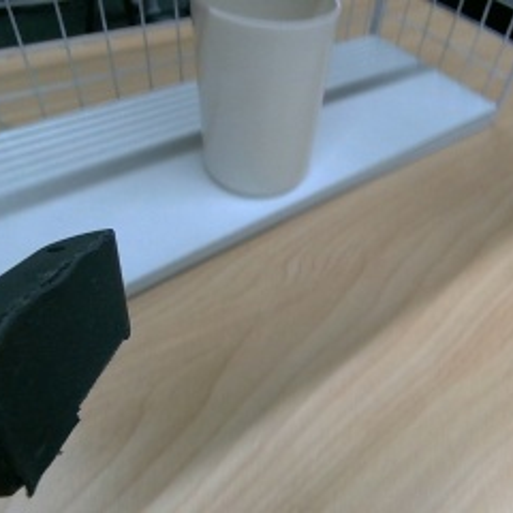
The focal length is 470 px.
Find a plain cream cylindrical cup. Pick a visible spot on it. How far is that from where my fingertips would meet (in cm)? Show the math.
Where the fingertips would meet: at (362, 265), depth ≈ 11.2 cm
Plain cream cylindrical cup: at (261, 90), depth ≈ 22.0 cm
Forward = object depth - fingertip depth = 22.0 - 11.2 = 10.8 cm
Right of the fingertips ≈ -3.8 cm
Down from the fingertips ≈ -8.1 cm
Total distance = sqrt(forward^2 + right^2 + down^2) = sqrt(10.8^2 + (-3.8)^2 + (-8.1)^2) = 14.0 cm
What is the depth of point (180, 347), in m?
0.22
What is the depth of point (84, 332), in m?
0.07
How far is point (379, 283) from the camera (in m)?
0.27
